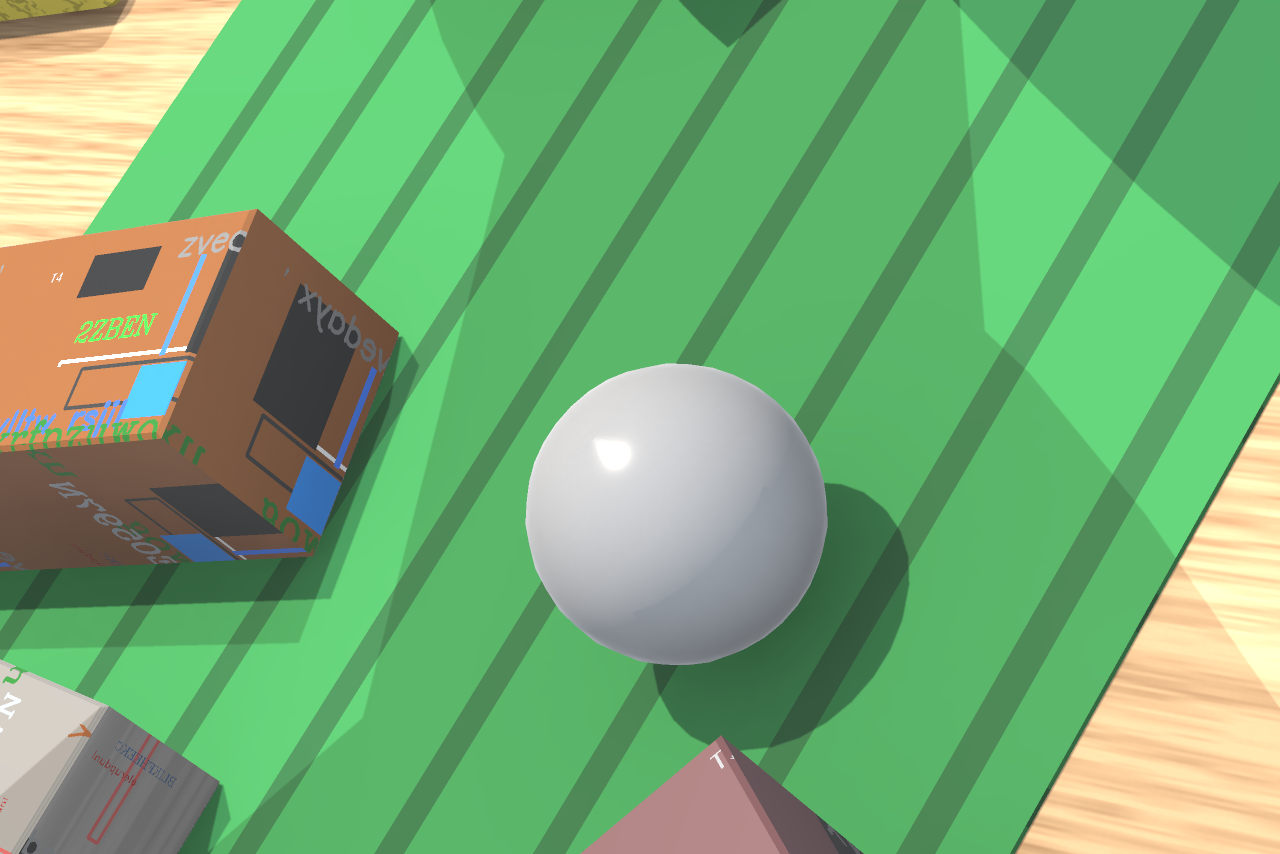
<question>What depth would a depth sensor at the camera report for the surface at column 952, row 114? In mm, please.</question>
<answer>481 mm</answer>
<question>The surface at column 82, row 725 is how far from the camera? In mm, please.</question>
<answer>479 mm</answer>
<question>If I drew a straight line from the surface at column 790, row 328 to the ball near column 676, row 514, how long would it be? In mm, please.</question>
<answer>69 mm</answer>
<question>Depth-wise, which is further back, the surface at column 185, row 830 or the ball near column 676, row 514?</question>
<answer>the surface at column 185, row 830</answer>
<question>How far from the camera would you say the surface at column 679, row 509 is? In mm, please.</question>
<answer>415 mm</answer>
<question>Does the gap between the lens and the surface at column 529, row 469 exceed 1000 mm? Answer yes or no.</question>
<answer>no</answer>
